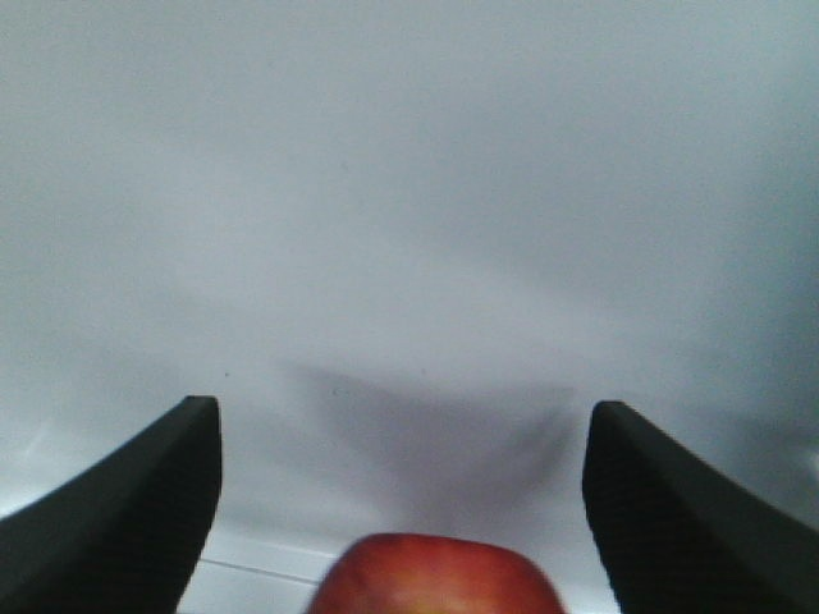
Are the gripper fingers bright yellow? No, the gripper fingers are black.
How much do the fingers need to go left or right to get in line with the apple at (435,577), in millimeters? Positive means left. -7
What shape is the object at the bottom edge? Round
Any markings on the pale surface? Yes, there are a few tiny dark specks on it.
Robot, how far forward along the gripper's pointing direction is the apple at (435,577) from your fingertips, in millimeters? 12
